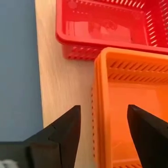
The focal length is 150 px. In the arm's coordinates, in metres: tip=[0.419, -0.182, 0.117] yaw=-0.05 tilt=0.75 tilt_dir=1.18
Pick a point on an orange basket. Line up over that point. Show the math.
Orange basket: at (158, 107)
Where the gripper would land: (101, 111)
Gap right in the picture ~ 0.103 m
Gap up in the picture ~ 0.018 m
Picture right, in the arm's axes = (cos(yaw), sin(yaw)) = (cos(-0.05), sin(-0.05)) = (0.999, -0.050)
Picture up, in the arm's axes = (-sin(yaw), cos(yaw)) = (0.050, 0.999)
Move = gap right * picture right + gap up * picture up = 0.103 * (0.999, -0.050) + 0.018 * (0.050, 0.999) = (0.104, 0.013) m
Target = tip + move = (0.419, -0.182) + (0.104, 0.013) = (0.523, -0.169) m
Distance to move = sqrt(0.104**2 + 0.013**2) = 0.105 m
Lined up before moving (within 0.02 m)? 0.105 >= 0.02, so no
